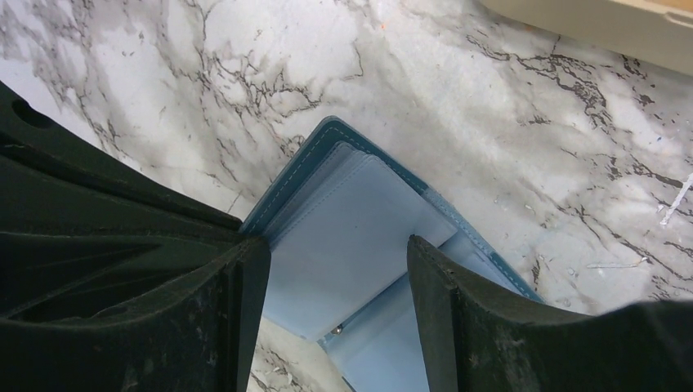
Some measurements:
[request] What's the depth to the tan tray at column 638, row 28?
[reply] The camera is separated from the tan tray by 10.9 cm.
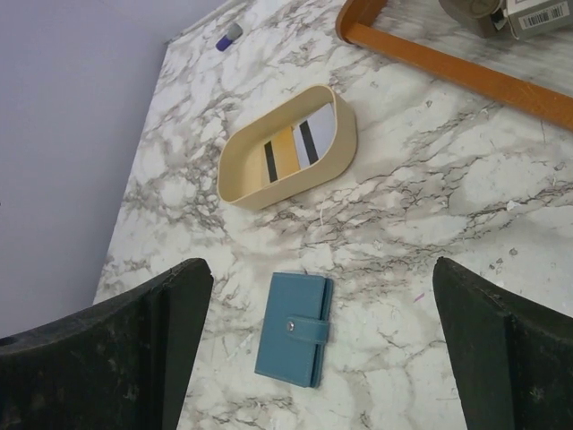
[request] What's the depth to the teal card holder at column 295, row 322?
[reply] The camera is separated from the teal card holder by 37.8 cm.
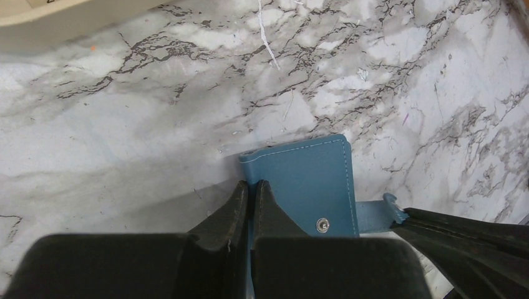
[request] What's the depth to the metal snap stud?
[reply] The camera is separated from the metal snap stud by 16.0 cm.
